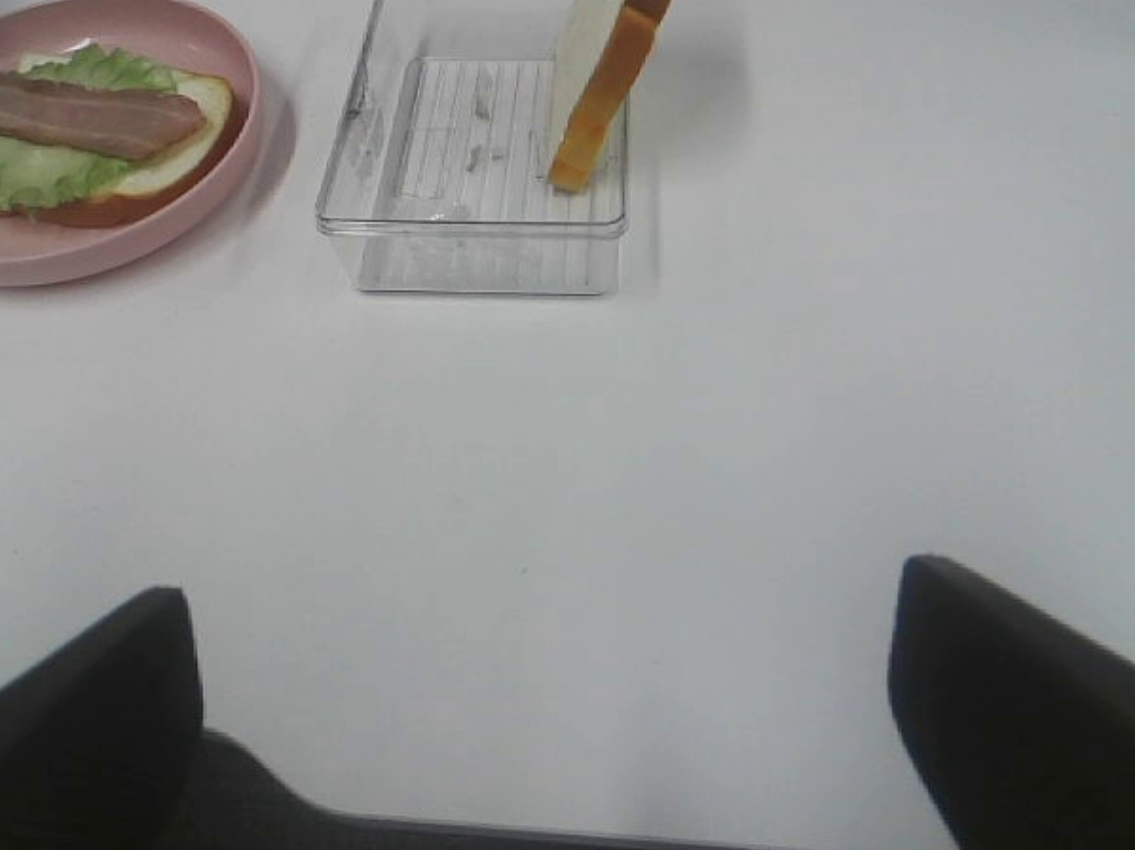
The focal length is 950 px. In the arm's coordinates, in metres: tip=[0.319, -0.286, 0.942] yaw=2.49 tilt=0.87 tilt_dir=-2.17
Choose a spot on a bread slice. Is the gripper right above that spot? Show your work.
Bread slice: pixel (606, 42)
Spot straight below the gripper: (550, 807)
Gap right in the image: about 0.028 m
Gap up in the image: about 0.284 m
Image right, in the arm's axes = (cos(yaw), sin(yaw)) = (cos(2.49), sin(2.49)) = (-0.795, 0.606)
Image up, in the arm's axes = (-sin(yaw), cos(yaw)) = (-0.606, -0.795)
Move = gap right * image right + gap up * image up = 0.028 * (-0.795, 0.606) + 0.284 * (-0.606, -0.795) = (-0.194, -0.209) m
Goal = tip + move = (0.319, -0.286) + (-0.194, -0.209) = (0.125, -0.495) m
Length of the move = sqrt((-0.194)^2 + (-0.209)^2) = 0.285 m
Lined up (within 0.02 m)? 0.285 >= 0.02, so no
